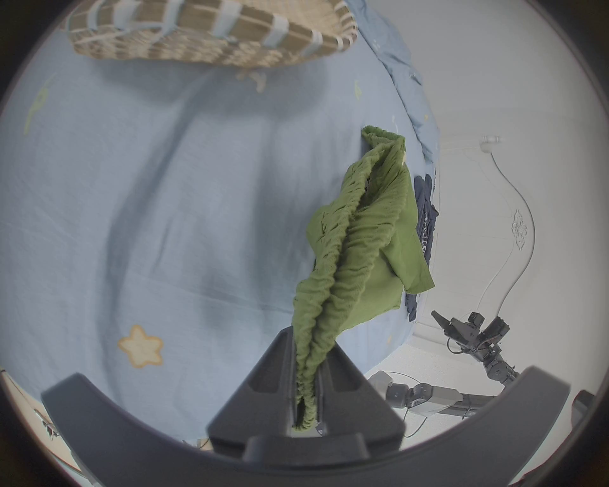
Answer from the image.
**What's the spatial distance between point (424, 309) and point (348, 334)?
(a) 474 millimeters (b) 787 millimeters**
b

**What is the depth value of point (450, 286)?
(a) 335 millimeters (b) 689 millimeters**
b

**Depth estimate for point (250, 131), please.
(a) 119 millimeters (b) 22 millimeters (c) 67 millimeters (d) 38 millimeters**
a

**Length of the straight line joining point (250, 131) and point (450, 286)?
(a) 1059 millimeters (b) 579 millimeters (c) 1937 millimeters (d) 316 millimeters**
a

